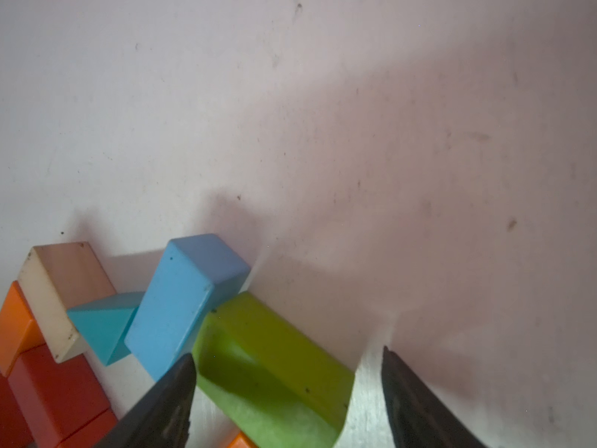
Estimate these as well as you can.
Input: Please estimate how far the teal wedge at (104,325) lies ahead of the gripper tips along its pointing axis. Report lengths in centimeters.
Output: 2.7 centimeters
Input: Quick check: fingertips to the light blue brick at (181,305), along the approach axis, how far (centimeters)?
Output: 1.7 centimeters
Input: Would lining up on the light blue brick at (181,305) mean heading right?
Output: no
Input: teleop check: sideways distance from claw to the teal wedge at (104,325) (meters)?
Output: left: 0.094 meters
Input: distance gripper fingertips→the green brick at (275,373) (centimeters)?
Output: 0.8 centimeters
